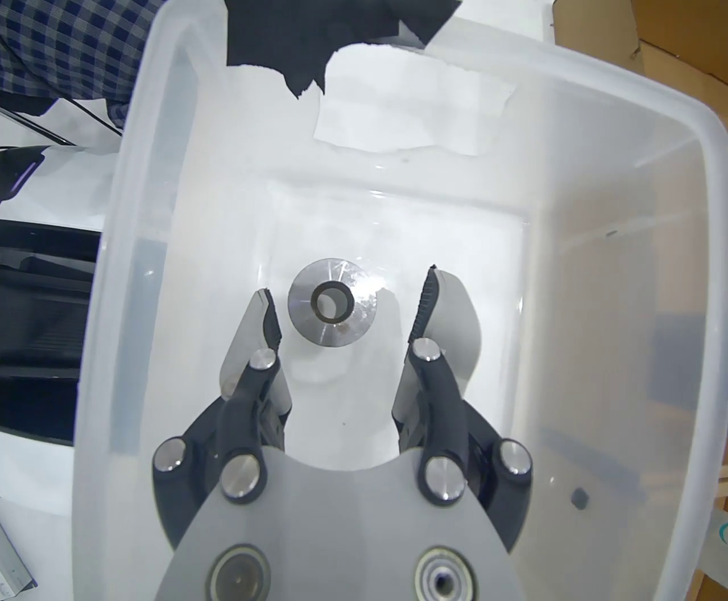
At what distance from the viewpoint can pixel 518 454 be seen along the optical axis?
6.7 cm

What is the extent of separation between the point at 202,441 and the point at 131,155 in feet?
0.259

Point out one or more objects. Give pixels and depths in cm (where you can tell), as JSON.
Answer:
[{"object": "silver metal disc", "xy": [333, 311], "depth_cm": 11.6}, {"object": "clear plastic bin", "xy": [706, 172]}]

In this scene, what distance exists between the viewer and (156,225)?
0.248ft

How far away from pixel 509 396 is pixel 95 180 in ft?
1.884

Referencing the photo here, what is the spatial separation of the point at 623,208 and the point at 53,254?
0.710 meters

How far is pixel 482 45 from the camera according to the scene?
75mm

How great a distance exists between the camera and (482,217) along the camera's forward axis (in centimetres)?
17.4

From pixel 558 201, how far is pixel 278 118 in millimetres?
159

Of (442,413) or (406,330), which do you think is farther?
(406,330)

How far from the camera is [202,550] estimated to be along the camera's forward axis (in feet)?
0.151

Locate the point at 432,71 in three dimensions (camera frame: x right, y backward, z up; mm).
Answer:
(26, -85, 72)

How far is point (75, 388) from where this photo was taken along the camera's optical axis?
1.330ft

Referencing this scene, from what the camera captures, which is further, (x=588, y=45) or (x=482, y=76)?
(x=588, y=45)

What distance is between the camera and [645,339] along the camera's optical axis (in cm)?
10.0

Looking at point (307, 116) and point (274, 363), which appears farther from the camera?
point (307, 116)

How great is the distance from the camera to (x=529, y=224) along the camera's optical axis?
172 mm

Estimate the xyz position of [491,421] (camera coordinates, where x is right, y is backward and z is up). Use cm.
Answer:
(8.8, -16.9, -8.4)
